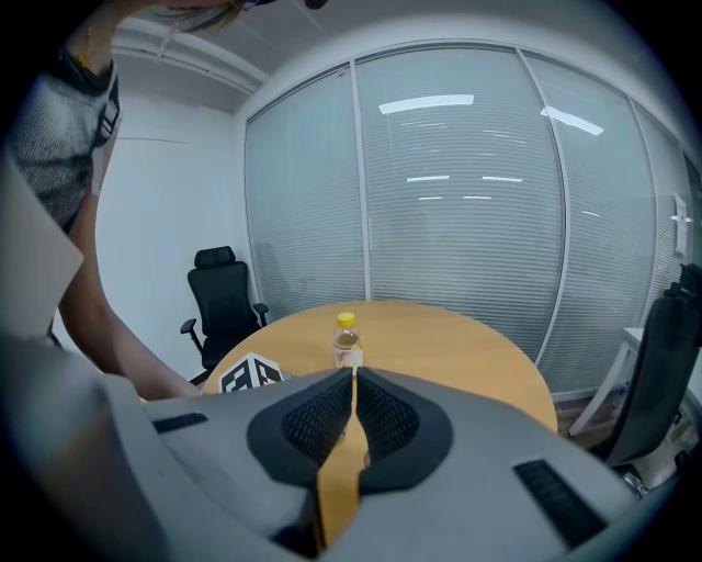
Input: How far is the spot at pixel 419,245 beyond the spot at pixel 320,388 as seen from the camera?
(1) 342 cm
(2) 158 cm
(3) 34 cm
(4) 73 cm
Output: 4
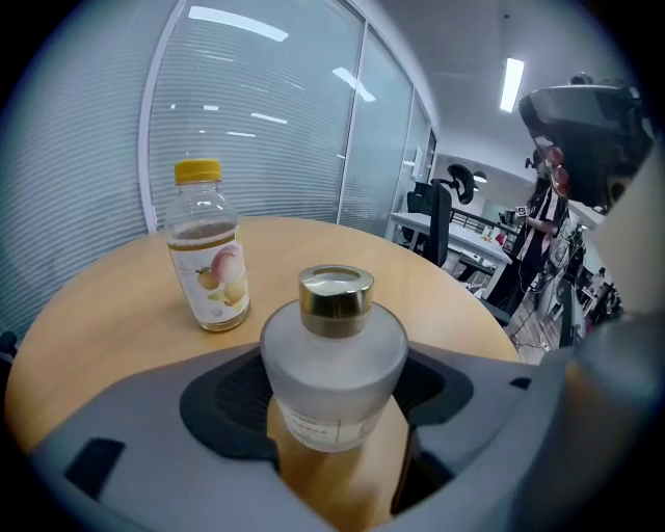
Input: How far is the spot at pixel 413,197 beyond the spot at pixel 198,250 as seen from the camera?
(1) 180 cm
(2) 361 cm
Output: 1
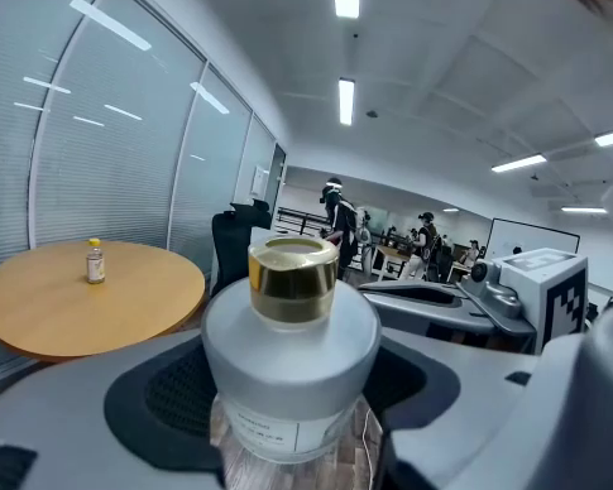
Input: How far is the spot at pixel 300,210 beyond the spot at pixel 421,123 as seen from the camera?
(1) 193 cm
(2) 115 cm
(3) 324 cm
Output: 1
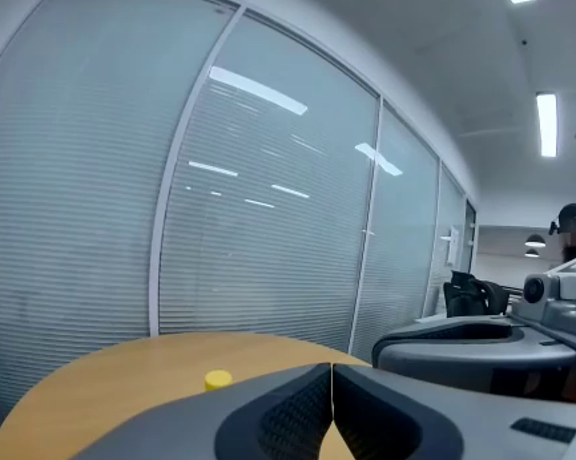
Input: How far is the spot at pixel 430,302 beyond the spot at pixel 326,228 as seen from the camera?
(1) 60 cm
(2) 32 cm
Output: 1
